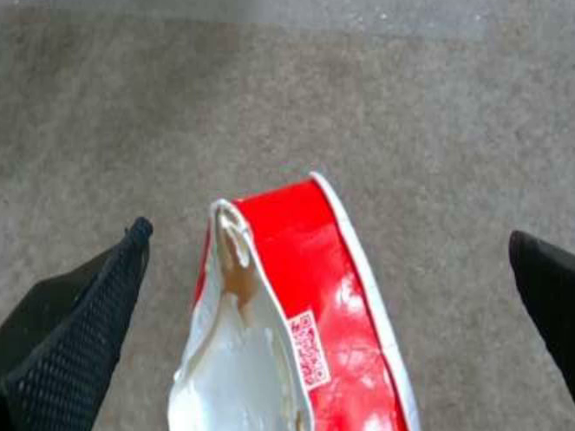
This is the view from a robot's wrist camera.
Judging by depth only, is the spot at pixel column 530, row 67 nearer to the viewer than the flattened red carton at pixel column 336, row 348? Reply YES or NO.
=> NO.
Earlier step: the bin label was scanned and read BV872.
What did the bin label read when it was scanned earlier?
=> The bin label read BV872.
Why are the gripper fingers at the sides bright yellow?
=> They aren't yellow; the gripper fingers are black.
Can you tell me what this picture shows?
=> A red and white paper container with a stained, pale inside lies on a rough grey surface between two black gripper fingers.
Tell me the distance from the camera to the spot at pixel column 277, row 336.
=> 15.7 cm.
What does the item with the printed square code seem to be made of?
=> It seems to be made of glossy coated paper or card.
How much is the distance from the spot at pixel column 277, row 336 to the flattened red carton at pixel column 336, row 348?
=> 3.8 cm.
